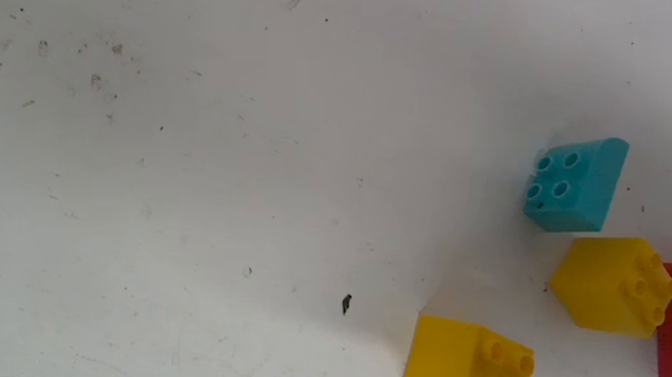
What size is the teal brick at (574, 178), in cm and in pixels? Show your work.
Physical size: about 4.4 cm
Edges: (557, 231), (586, 142)
Apparent size = sqrt((586 - 557)^2 + (231 - 142)^2) = 94 px
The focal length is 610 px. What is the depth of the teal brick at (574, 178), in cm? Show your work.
Depth = focal length * physical size / apparent size = 610 * 4.4 / 94 = 28.6 cm
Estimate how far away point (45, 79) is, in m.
0.228
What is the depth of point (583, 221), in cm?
29.7
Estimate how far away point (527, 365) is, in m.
0.258
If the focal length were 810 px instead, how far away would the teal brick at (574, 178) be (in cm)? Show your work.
Depth = focal length * physical size / apparent size = 810 * 4.4 / 94 = 37.9 cm
